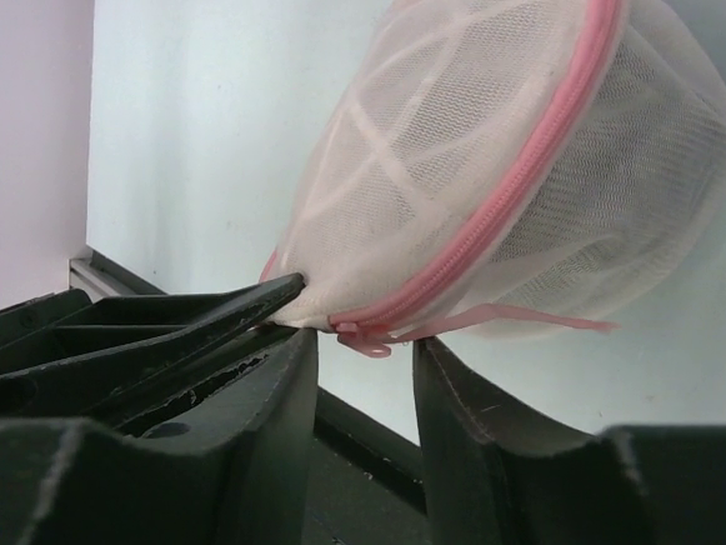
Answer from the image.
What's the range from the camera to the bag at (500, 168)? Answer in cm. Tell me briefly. Looks like 12.6 cm.
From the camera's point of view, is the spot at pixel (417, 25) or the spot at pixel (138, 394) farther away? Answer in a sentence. The spot at pixel (417, 25) is farther.
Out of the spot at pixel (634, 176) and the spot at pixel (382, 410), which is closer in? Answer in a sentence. The spot at pixel (634, 176) is closest.
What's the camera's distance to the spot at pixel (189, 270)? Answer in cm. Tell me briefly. Roughly 50.8 cm.
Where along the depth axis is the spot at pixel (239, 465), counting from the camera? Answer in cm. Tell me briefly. Estimated at 6.3 cm.
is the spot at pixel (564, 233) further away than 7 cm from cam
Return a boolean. True
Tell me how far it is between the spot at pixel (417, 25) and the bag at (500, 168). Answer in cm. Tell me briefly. About 6.6 cm.
